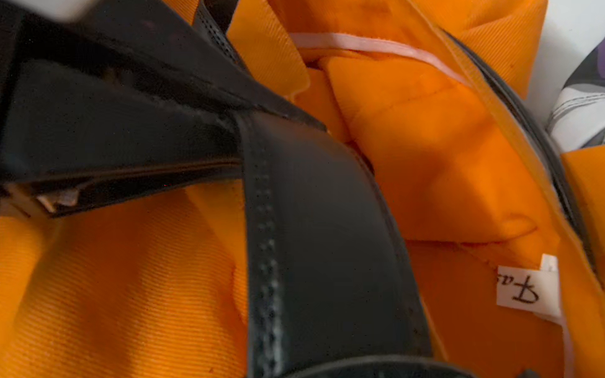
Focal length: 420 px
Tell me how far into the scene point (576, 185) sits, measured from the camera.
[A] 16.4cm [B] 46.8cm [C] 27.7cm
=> [A] 16.4cm
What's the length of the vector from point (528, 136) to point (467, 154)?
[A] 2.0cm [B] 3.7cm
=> [B] 3.7cm
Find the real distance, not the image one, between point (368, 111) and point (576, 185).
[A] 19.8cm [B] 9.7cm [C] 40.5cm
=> [B] 9.7cm
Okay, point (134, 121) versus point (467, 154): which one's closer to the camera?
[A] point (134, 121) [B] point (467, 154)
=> [A] point (134, 121)
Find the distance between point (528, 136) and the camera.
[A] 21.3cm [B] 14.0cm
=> [B] 14.0cm
